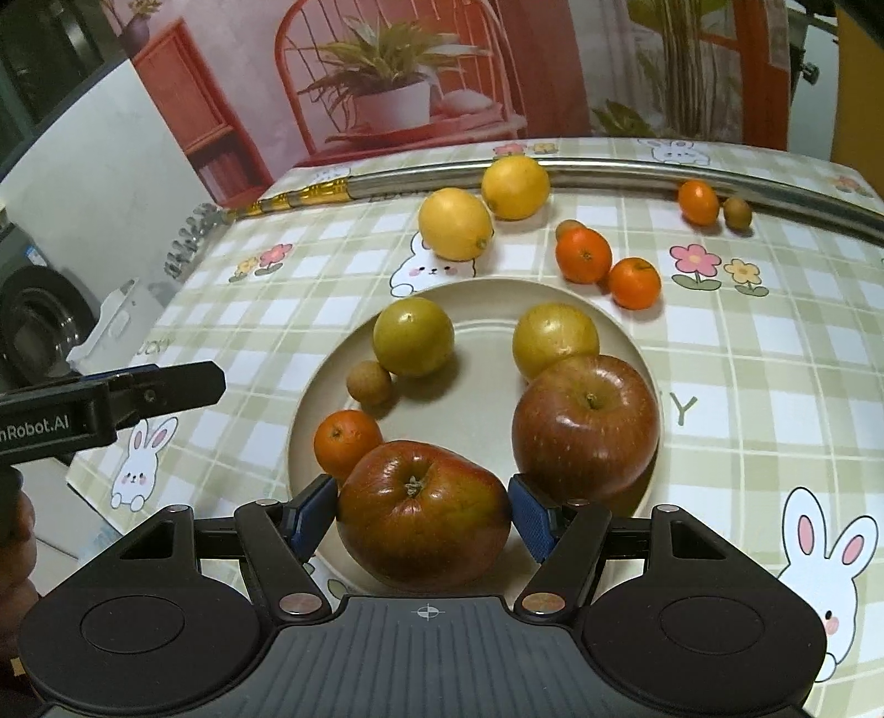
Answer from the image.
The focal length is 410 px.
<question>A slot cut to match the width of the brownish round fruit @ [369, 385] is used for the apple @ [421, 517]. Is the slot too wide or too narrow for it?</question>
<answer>too narrow</answer>
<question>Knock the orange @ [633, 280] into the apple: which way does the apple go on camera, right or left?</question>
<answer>left</answer>
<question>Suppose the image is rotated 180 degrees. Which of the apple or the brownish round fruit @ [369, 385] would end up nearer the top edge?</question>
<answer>the apple</answer>
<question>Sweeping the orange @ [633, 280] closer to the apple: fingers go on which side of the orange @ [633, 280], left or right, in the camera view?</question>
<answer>right</answer>
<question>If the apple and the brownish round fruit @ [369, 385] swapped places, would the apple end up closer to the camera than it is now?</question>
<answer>no</answer>
